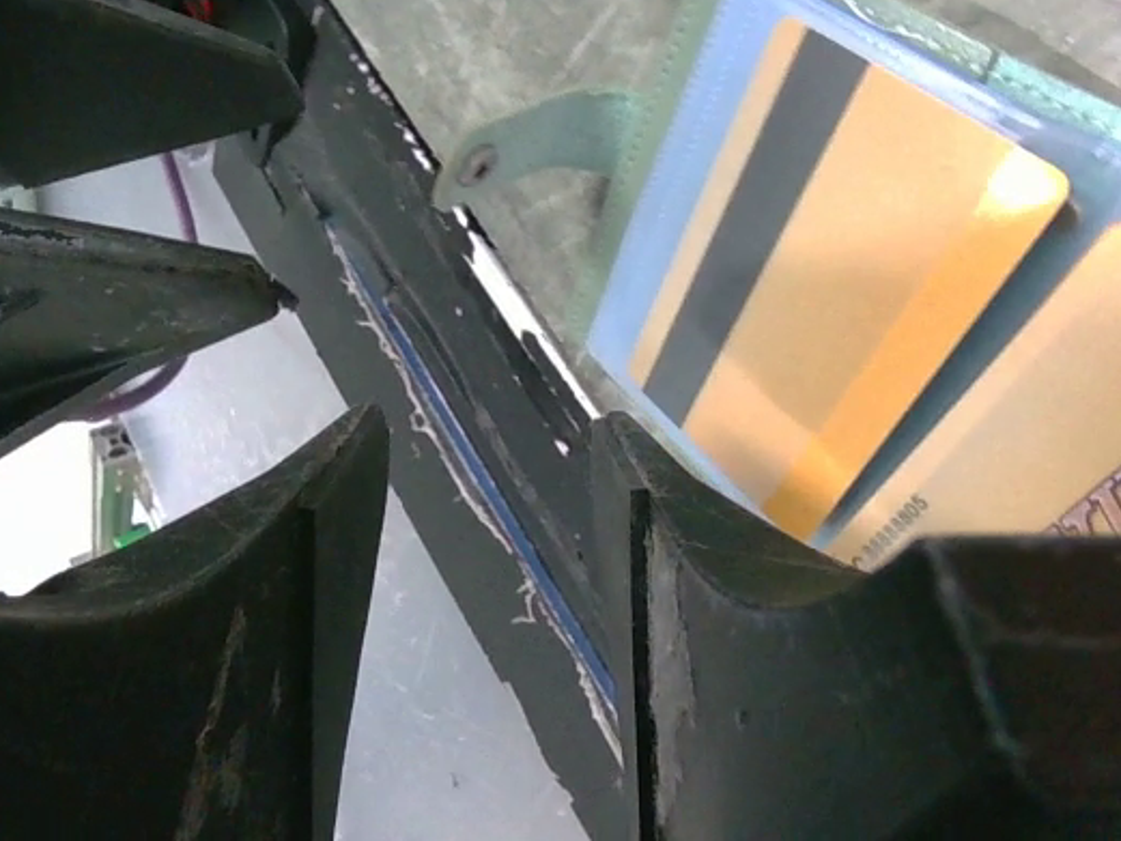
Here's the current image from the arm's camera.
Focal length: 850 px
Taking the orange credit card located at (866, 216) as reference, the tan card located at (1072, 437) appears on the right side in the photo.
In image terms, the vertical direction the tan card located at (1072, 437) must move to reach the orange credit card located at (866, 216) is up.
